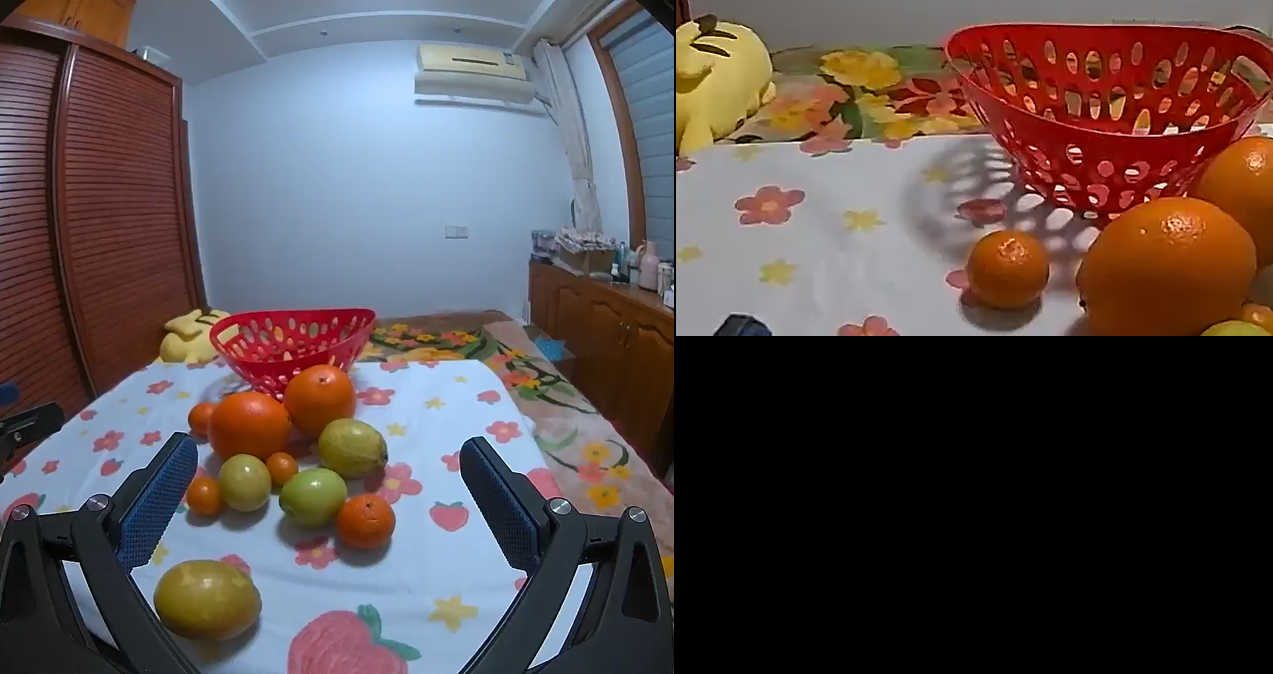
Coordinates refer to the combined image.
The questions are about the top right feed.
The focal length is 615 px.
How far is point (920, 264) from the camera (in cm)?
37.7
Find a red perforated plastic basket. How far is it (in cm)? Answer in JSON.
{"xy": [1110, 102], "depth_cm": 55.1}
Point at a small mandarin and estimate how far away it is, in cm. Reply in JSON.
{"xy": [1008, 268], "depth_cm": 32.6}
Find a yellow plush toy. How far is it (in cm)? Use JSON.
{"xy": [697, 82], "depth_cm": 94.5}
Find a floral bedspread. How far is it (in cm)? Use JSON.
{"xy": [882, 92], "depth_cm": 133.3}
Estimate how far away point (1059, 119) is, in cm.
53.7
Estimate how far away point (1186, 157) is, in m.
0.363
